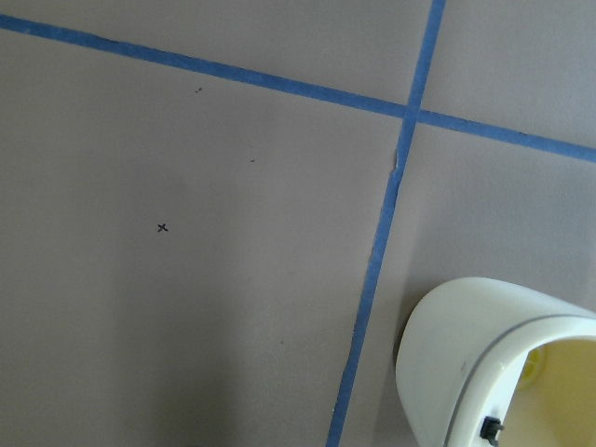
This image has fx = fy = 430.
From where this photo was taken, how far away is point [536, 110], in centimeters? 33.0 centimeters.
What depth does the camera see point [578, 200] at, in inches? 13.3 inches.
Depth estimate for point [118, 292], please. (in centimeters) 33.1 centimeters.
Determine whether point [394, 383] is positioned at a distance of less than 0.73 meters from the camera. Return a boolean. True
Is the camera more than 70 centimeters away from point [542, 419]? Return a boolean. False
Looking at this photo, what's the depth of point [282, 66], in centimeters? 31.9 centimeters.
